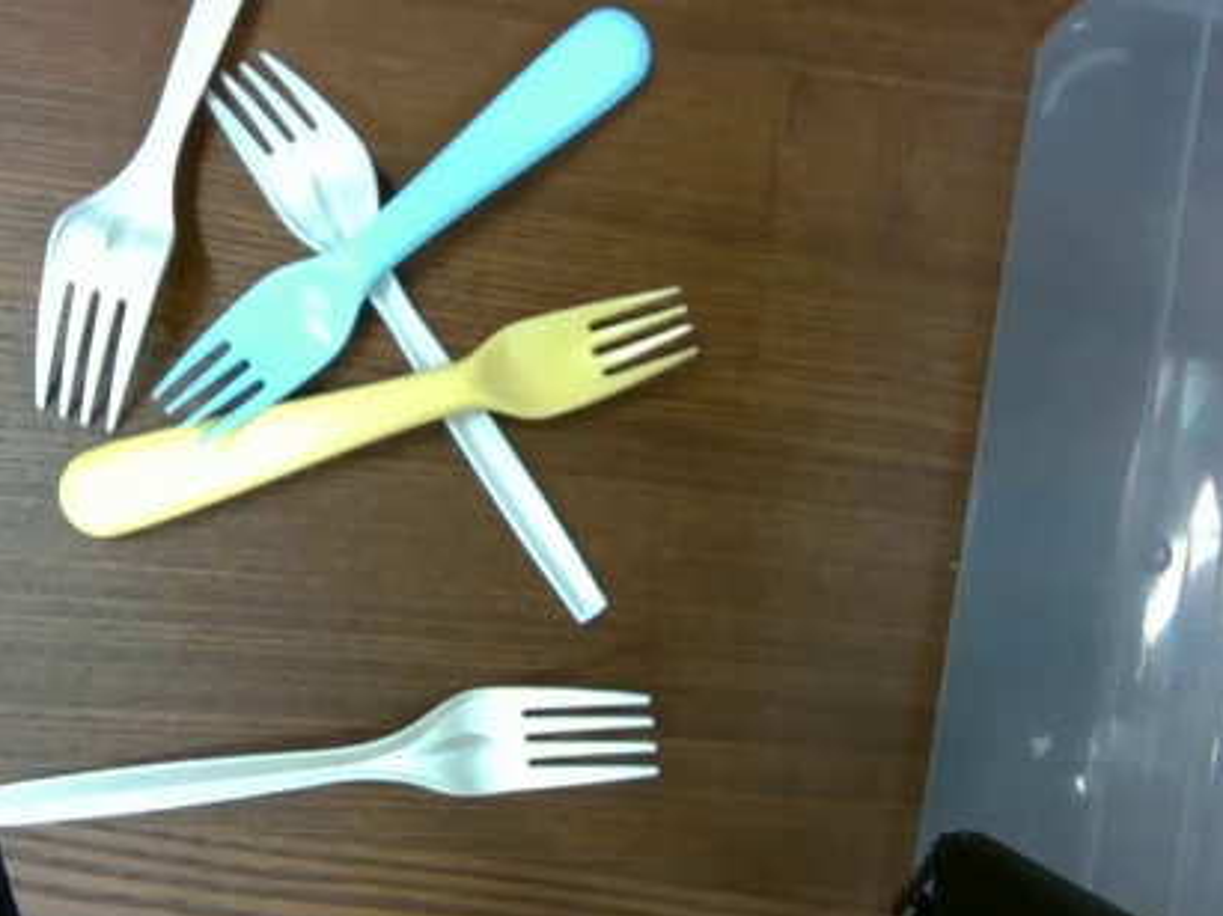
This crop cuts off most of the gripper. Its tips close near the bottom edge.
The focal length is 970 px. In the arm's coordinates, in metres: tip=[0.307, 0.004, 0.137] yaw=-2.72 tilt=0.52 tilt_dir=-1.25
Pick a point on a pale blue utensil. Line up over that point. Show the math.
Pale blue utensil: pixel (272, 343)
Spot straight below the gripper: (435, 709)
Offset right in the picture ≈ -0.040 m
Offset up in the picture ≈ 0.088 m
Picture right, in the arm's axes = (cos(yaw), sin(yaw)) = (cos(-2.72), sin(-2.72)) = (-0.912, -0.409)
Picture up, in the arm's axes = (-sin(yaw), cos(yaw)) = (0.409, -0.912)
Move = offset right * picture right + offset up * picture up = -0.040 * (-0.912, -0.409) + 0.088 * (0.409, -0.912) = (0.072, -0.064) m
Target = tip + move = (0.307, 0.004) + (0.072, -0.064) = (0.379, -0.060) m
Length of the move = sqrt(0.072^2 + (-0.064)^2) = 0.096 m
Lined up already (within 0.02 m)? 0.096 >= 0.02, so no
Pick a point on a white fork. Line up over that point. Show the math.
White fork: pixel (468, 753)
Spot straight below the gripper: (435, 709)
Offset right in the picture ≈ 0.008 m
Offset up in the picture ≈ -0.011 m
Picture right, in the arm's axes = (cos(yaw), sin(yaw)) = (cos(-2.72), sin(-2.72)) = (-0.912, -0.409)
Picture up, in the arm's axes = (-sin(yaw), cos(yaw)) = (0.409, -0.912)
Move = offset right * picture right + offset up * picture up = 0.008 * (-0.912, -0.409) + (-0.011) * (0.409, -0.912) = (-0.012, 0.007) m
Target = tip + move = (0.307, 0.004) + (-0.012, 0.007) = (0.295, 0.011) m
Length of the move = sqrt((-0.012)^2 + 0.007^2) = 0.014 m
Lined up already (within 0.02 m)? 0.014 < 0.02, so yes
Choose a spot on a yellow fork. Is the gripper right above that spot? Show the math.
Yellow fork: pixel (543, 370)
Spot straight below the gripper: (435, 709)
Offset right in the picture ≈ 0.026 m
Offset up in the picture ≈ 0.084 m
Picture right, in the arm's axes = (cos(yaw), sin(yaw)) = (cos(-2.72), sin(-2.72)) = (-0.912, -0.409)
Picture up, in the arm's axes = (-sin(yaw), cos(yaw)) = (0.409, -0.912)
Move = offset right * picture right + offset up * picture up = 0.026 * (-0.912, -0.409) + 0.084 * (0.409, -0.912) = (0.011, -0.087) m
Target = tip + move = (0.307, 0.004) + (0.011, -0.087) = (0.318, -0.083) m
Length of the move = sqrt(0.011^2 + (-0.087)^2) = 0.088 m
Lined up (within 0.02 m)? 0.088 >= 0.02, so no
